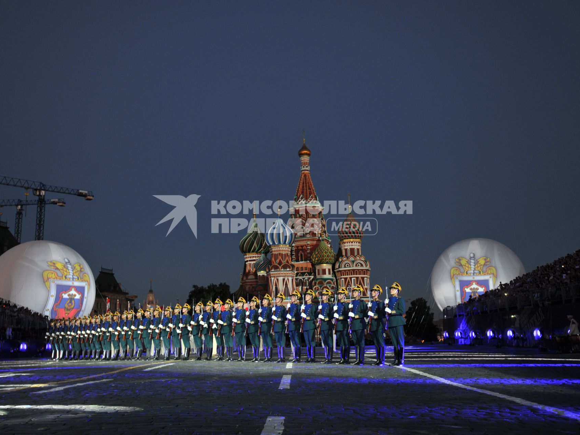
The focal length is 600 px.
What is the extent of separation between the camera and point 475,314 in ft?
122

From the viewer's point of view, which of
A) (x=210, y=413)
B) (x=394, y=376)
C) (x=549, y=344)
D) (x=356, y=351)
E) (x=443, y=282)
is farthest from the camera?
(x=443, y=282)

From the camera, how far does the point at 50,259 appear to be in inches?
1915

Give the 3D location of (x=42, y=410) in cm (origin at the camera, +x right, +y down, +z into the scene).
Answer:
(-308, 241, 743)

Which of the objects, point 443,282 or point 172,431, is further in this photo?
point 443,282

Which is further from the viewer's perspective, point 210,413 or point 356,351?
point 356,351

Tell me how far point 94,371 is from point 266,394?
8965mm

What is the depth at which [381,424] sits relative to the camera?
601cm

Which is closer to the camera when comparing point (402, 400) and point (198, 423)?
point (198, 423)

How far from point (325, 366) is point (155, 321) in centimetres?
1084

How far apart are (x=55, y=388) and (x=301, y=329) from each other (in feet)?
34.3

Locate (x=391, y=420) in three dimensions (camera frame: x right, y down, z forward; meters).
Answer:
(1.06, 2.11, 6.25)

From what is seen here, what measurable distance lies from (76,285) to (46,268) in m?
2.80

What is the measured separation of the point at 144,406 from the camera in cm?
772

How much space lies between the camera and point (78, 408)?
24.9 ft

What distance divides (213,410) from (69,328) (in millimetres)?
25392

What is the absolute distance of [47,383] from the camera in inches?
473

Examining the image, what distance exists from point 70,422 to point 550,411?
5.29 m

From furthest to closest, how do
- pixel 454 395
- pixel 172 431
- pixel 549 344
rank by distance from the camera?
1. pixel 549 344
2. pixel 454 395
3. pixel 172 431

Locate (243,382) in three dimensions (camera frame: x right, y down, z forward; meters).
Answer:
(-0.89, 3.11, 11.32)

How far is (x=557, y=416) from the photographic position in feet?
20.8

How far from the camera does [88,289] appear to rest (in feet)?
165

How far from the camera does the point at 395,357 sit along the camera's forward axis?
53.9 ft
